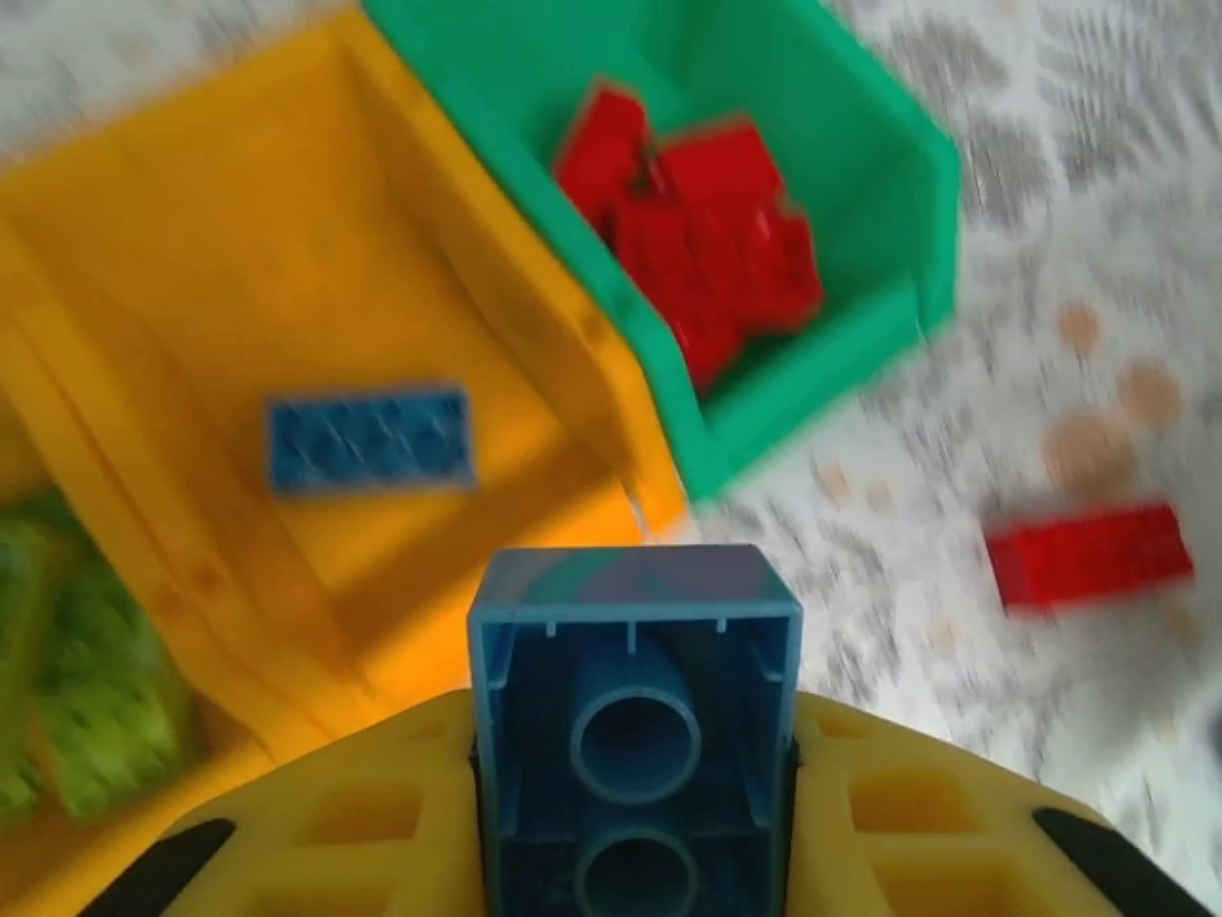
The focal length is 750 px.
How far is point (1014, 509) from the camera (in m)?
0.283
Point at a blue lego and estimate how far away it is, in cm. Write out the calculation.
Location: (634, 669)
Edge pixels: (478, 730), (791, 730)
Size in pixels = 791 - 478 = 313 px
Actual size ≈ 3.2 cm
Depth = focal length · actual size / size in pixels = 750 · 3.2 / 313 = 7.7 cm
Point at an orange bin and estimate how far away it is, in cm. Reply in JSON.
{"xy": [291, 230], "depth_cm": 26.3}
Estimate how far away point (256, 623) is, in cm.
17.6
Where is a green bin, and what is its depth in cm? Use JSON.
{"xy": [510, 67], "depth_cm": 29.1}
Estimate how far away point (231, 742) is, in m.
0.232
